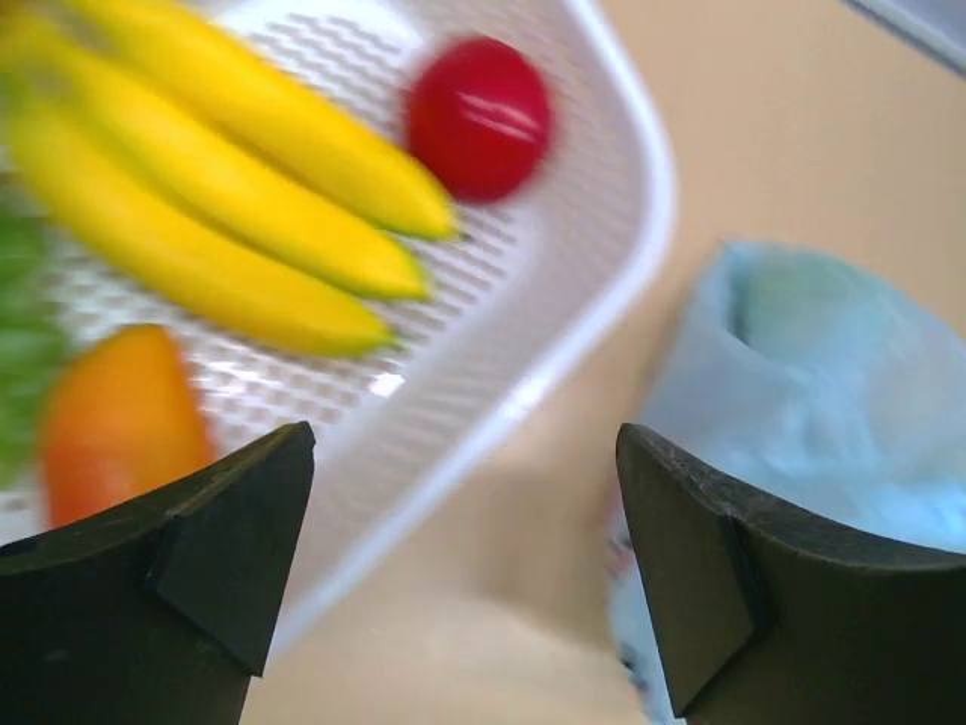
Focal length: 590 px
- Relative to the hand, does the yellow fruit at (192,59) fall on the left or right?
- left
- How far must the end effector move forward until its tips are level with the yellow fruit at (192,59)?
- about 15.3 cm
